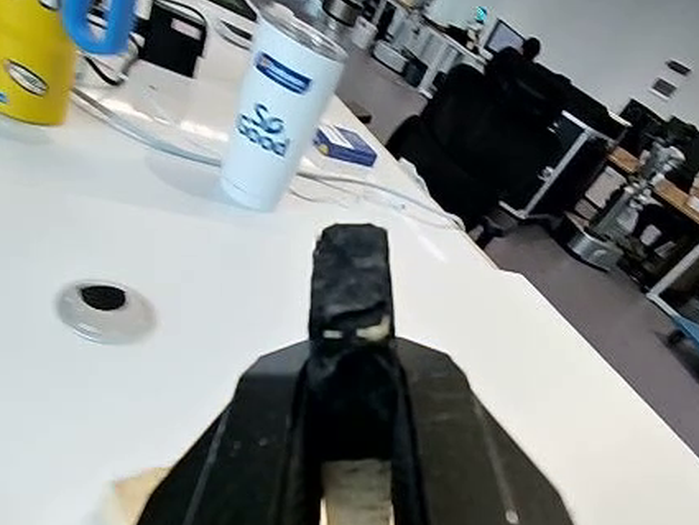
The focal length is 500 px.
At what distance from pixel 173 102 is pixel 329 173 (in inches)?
8.68

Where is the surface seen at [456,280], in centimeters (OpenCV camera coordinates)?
(13.9, 2.5, 64.6)

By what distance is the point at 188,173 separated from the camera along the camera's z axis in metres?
0.535

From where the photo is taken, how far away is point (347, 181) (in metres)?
0.736

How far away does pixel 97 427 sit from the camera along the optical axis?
0.257m

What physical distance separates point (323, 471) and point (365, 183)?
71.2cm

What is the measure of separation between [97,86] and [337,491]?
2.069ft

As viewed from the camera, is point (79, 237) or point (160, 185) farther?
point (160, 185)

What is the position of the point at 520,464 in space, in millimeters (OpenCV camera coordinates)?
(22, 25, 60)

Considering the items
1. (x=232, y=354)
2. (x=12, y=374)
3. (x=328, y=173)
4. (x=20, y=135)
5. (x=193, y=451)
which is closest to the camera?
(x=193, y=451)

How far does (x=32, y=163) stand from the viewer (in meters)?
0.418

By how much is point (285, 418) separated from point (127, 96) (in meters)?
0.633

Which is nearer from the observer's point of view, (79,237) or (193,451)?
(193,451)

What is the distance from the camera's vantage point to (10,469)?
21.9cm

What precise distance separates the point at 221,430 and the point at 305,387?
1.5 cm

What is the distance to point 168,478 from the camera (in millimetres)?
62

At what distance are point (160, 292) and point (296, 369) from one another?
31.4 centimetres

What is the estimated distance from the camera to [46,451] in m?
0.233

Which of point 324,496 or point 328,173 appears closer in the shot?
point 324,496

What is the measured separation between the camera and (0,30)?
42.1 centimetres

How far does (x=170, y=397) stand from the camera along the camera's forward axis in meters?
0.294

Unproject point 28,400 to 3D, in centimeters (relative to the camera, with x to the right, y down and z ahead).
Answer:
(-16.5, 7.1, 25.0)

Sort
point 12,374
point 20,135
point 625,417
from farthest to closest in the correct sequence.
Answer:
point 625,417 > point 20,135 > point 12,374
